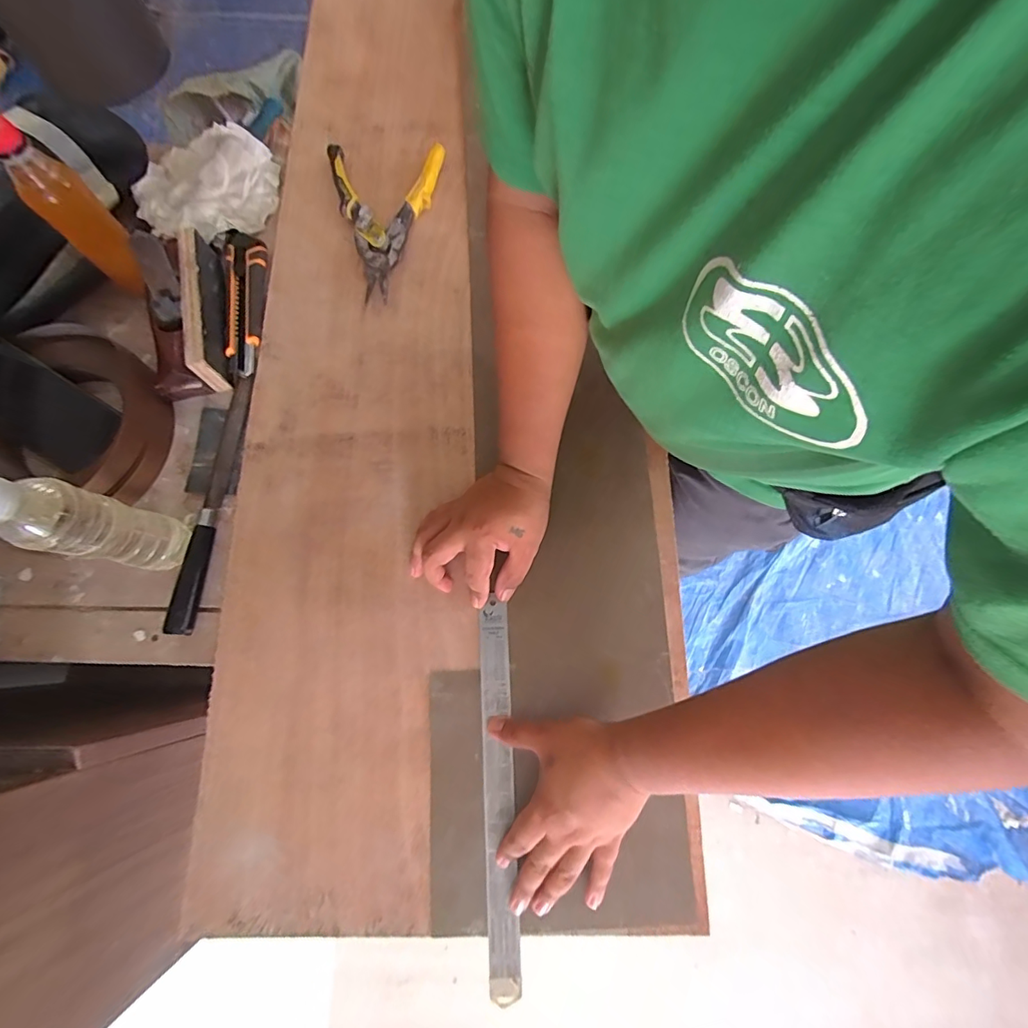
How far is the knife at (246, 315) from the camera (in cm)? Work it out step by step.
Opposite edges: (246, 234), (246, 379)
Real span parallel to the image plane ≈ 16.9 cm
Span in pixels = 379 - 234 = 145 px
Focal length ≈ 480 px
Distance = focal length × real span / span in pixels = 480 × 16.9 / 145 = 55.9 cm
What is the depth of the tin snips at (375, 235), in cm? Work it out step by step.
Opposite edges: (439, 144), (366, 303)
Real span parallel to the image plane ≈ 21.2 cm
Span in pixels = √((439 - 366)² + (303 - 144)²) = 175 px
Distance = focal length × real span / span in pixels = 480 × 21.2 / 175 = 58.1 cm
